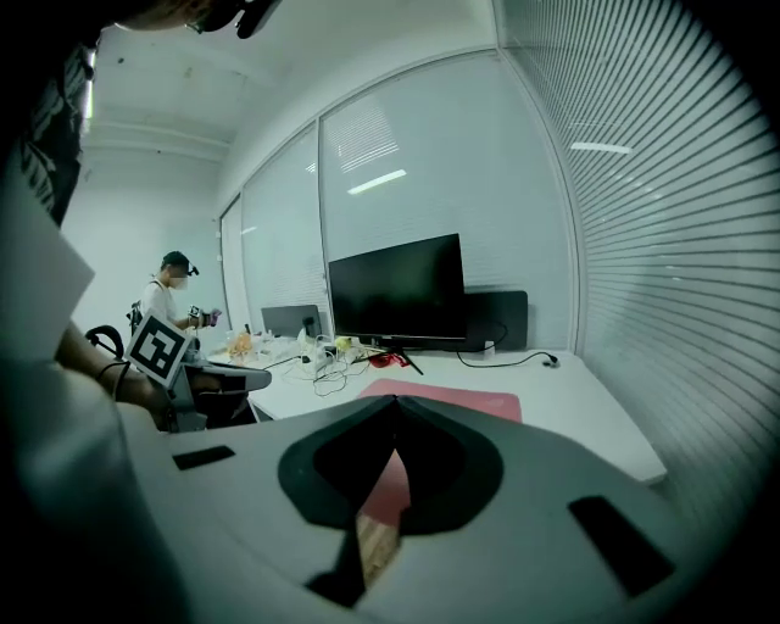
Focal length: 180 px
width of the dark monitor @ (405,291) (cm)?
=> 35 cm
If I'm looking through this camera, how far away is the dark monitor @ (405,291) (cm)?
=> 68 cm
